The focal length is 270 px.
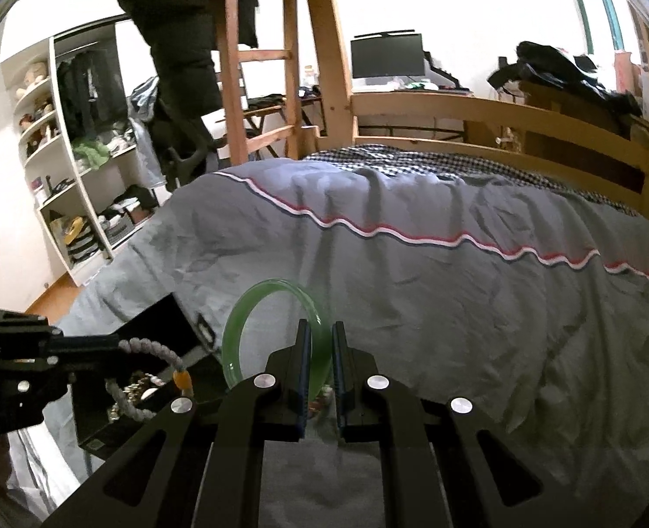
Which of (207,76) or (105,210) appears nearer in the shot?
(207,76)

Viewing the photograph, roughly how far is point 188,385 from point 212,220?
0.260 meters

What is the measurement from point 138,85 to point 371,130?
1596 millimetres

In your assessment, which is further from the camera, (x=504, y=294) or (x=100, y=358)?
(x=504, y=294)

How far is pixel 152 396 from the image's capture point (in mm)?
164

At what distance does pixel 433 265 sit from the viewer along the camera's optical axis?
29.6cm

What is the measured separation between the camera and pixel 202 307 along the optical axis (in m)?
0.312

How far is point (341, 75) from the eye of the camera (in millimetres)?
668

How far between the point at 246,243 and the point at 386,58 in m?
1.758

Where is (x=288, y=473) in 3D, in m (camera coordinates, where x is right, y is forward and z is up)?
(-0.029, 0.166, -0.167)

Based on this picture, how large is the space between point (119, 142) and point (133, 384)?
2.205m

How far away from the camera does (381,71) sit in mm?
1459

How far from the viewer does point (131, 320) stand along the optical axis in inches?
9.32

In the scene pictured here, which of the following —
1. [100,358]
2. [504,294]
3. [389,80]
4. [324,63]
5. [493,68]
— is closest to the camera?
[100,358]

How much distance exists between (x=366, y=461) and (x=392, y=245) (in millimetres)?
247

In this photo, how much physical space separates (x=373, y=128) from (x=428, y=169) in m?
1.408

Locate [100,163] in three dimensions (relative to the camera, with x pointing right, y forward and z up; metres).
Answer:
(-1.597, 1.327, 0.722)

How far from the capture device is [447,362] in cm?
20.9

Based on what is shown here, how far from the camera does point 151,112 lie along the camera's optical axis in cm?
98.3

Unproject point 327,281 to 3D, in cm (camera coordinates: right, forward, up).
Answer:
(0.4, 30.6, -2.0)

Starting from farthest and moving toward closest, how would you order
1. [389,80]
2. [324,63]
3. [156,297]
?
1. [389,80]
2. [324,63]
3. [156,297]

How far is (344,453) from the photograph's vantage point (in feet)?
0.575

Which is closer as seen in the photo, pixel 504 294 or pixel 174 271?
pixel 504 294
